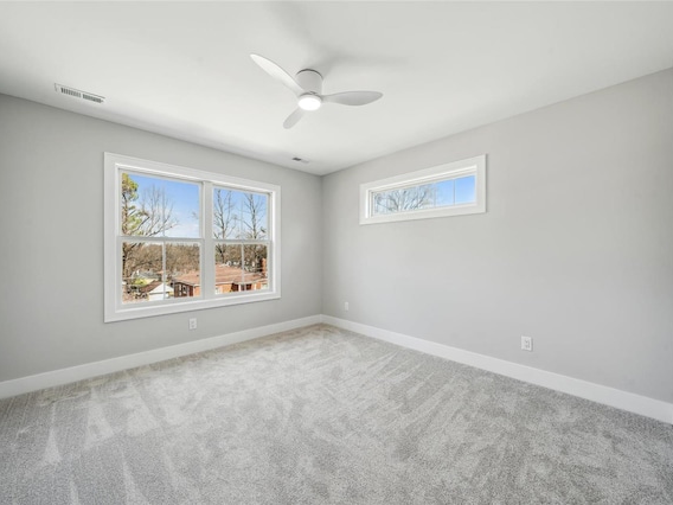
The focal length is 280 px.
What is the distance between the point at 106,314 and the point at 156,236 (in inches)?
37.4

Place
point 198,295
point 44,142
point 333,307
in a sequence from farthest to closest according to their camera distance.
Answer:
point 333,307 → point 198,295 → point 44,142

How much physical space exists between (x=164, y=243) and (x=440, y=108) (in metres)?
3.32

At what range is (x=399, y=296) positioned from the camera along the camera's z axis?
3.74m

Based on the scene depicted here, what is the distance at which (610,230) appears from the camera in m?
2.25

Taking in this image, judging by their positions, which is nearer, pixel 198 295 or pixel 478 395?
pixel 478 395

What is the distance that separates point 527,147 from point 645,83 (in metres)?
0.81

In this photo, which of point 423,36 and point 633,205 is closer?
point 423,36

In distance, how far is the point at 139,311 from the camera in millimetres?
3097

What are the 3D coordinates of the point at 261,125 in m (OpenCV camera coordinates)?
(-0.79, -1.34, 2.99)

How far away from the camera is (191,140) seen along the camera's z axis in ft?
11.2

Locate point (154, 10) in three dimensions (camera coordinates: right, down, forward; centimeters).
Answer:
(-102, -136, 160)

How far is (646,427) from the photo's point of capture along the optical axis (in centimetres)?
195

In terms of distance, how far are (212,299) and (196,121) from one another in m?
2.09

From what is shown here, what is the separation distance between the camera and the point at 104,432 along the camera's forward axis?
1.96 metres

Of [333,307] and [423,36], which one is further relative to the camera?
[333,307]

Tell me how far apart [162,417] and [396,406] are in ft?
5.81

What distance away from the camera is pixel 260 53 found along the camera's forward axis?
76.3 inches

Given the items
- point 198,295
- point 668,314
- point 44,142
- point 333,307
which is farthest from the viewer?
point 333,307

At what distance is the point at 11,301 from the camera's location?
2454mm

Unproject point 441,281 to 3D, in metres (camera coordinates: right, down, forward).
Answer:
(1.23, 0.34, 3.33)

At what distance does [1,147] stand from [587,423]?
5062mm

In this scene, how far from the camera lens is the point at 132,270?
10.4 ft
